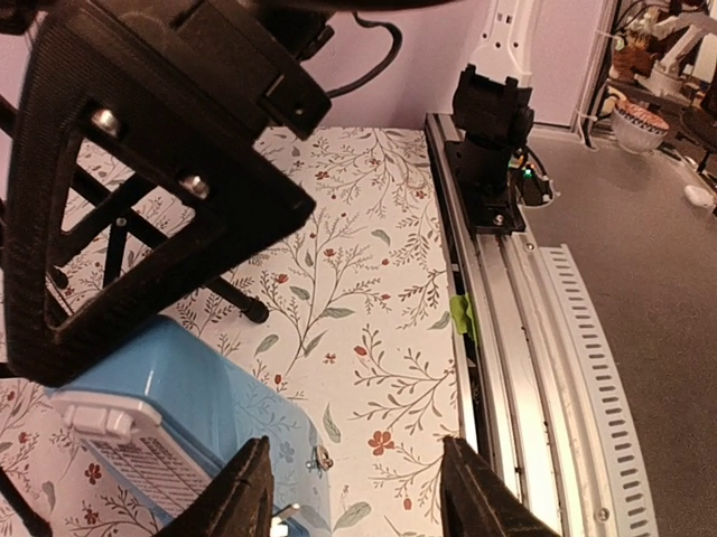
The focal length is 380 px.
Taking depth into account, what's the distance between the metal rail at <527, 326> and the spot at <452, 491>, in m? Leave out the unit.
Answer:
0.271
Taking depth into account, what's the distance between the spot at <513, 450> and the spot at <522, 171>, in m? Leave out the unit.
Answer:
0.375
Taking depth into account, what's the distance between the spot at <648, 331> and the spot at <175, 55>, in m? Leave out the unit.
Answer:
0.426
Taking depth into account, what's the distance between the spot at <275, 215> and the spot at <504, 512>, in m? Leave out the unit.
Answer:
0.074
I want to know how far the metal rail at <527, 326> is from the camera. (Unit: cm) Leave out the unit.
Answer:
31.8
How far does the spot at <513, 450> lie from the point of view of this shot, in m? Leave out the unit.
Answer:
0.246
